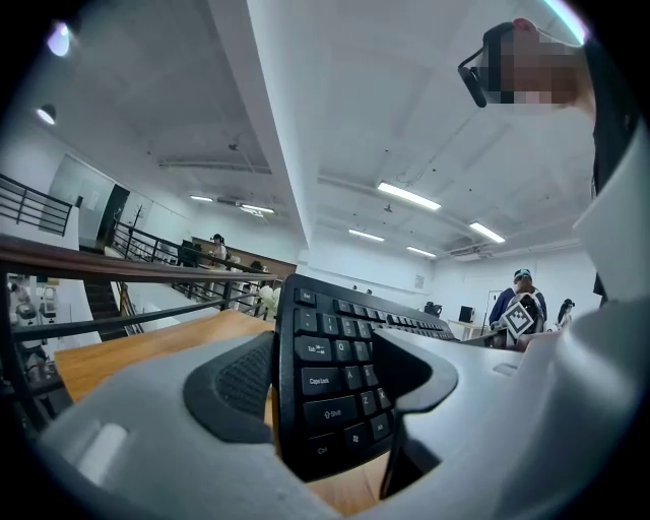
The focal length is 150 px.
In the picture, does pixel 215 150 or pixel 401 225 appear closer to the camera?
pixel 215 150

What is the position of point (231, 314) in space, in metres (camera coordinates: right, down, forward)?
(-0.609, 0.380, 0.886)

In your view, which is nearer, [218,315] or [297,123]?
[218,315]

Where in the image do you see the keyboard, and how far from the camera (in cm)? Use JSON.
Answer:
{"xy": [331, 350], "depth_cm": 8.6}

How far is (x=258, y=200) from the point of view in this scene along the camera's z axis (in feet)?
16.917

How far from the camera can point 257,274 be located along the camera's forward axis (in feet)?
5.449

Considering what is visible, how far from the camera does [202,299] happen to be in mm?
2571

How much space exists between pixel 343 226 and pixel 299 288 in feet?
19.106

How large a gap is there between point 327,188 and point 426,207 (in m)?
2.669

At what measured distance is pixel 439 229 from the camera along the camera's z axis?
416.0 cm

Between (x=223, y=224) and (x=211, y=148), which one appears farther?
(x=223, y=224)

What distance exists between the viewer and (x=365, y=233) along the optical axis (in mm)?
5199

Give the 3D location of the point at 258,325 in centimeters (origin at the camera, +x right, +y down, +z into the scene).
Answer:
(-40.4, 42.9, 86.4)

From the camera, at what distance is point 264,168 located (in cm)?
336.0

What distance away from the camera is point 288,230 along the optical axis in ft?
19.814

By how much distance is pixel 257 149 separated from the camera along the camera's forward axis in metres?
2.801

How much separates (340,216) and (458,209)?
11.808 ft

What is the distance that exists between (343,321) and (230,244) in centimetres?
681.4
